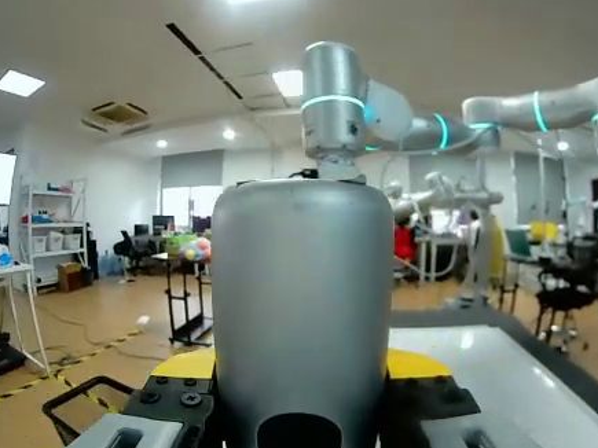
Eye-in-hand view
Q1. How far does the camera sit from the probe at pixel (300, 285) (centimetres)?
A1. 6.9 cm.

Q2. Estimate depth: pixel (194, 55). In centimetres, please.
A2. 237.6 cm.

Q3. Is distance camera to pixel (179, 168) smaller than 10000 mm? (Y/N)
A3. Y.

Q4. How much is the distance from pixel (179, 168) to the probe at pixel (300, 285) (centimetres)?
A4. 586.9 cm.

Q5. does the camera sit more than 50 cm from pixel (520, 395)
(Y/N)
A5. N.

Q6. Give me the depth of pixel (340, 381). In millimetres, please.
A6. 69 mm.

